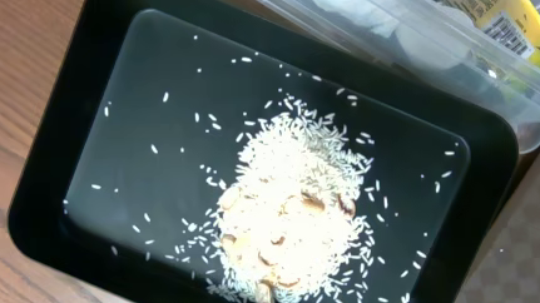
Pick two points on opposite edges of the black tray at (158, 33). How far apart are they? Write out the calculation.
Real size ≈ 27.4 cm
Edge pixels: (50, 100), (467, 270)
Size in the image = √((467 − 50)² + (270 − 100)²) = 450 px
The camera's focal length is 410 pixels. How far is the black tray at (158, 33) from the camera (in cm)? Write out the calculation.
Depth = focal length × real size / size in the image = 410 × 27.4 / 450 = 25.0 cm
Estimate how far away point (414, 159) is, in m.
0.275
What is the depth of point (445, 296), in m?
0.255
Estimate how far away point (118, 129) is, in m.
0.280
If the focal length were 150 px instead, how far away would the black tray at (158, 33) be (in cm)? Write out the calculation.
Depth = focal length × real size / size in the image = 150 × 27.4 / 450 = 9.1 cm
